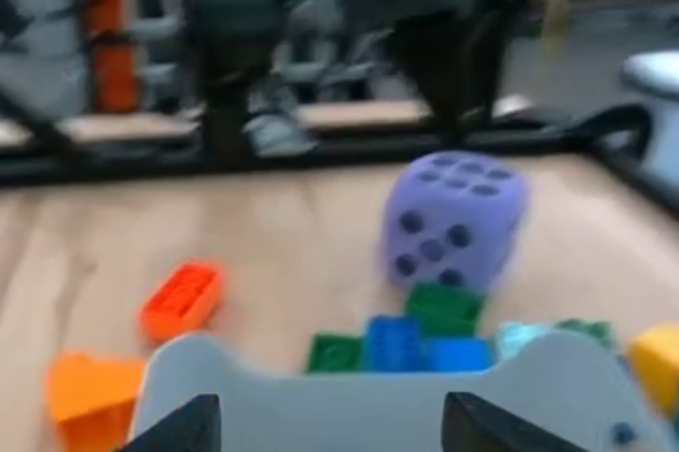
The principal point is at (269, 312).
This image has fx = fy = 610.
Q: how far is the purple die from the camera along each axis (x right, y down, z forward)? give three numbers in cm.
A: (11.5, -7.1, 37.3)
